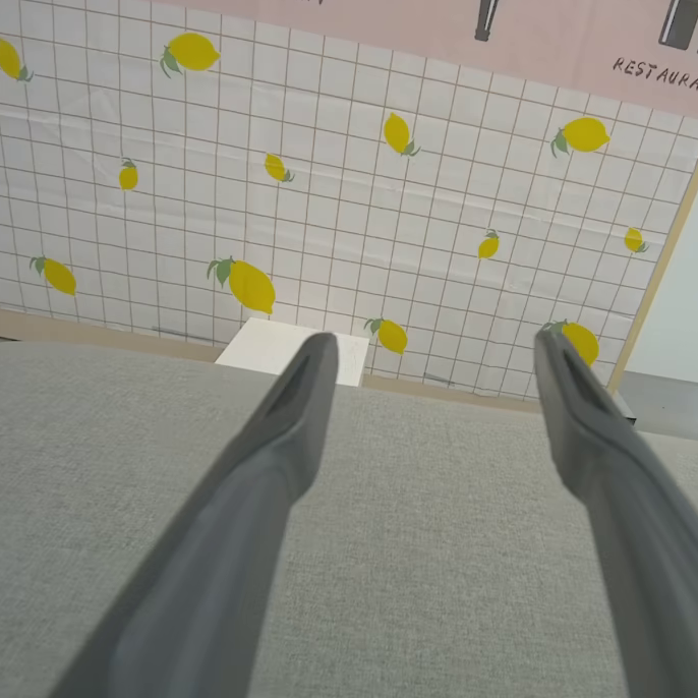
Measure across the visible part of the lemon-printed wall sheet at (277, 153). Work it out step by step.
Physical size ≈ 47.0 cm
Endpoints: (247, 319), (300, 30)
Apparent size = √((300 − 247)² + (319 − 30)²) = 294 px
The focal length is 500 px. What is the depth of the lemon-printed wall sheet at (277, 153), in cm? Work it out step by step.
Distance from the camera = focal length × physical size ÷ apparent size = 500 × 47.0 ÷ 294 = 79.9 cm
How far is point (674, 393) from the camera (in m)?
1.16
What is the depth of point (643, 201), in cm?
78.7
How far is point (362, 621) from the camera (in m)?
0.21
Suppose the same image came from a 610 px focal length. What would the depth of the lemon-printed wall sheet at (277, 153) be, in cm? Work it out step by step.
Distance from the camera = focal length × physical size ÷ apparent size = 610 × 47.0 ÷ 294 = 97.5 cm
